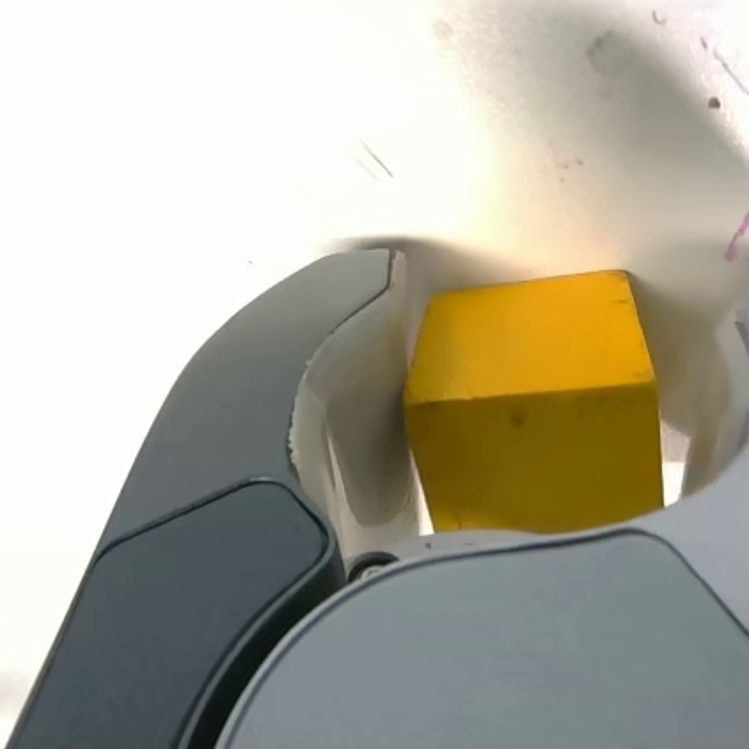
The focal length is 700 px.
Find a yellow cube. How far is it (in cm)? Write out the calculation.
Pixel: (536, 403)
Opposite edges: (405, 422), (657, 393)
Size in the image = sqrt((657 - 405)**2 + (422 - 393)**2) = 254 px
True size ~ 3.8 cm
Depth = focal length * true size / size in the image = 700 * 3.8 / 254 = 10.5 cm
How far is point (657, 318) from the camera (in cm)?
13.2
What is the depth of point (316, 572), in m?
0.066
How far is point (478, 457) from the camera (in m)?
0.111
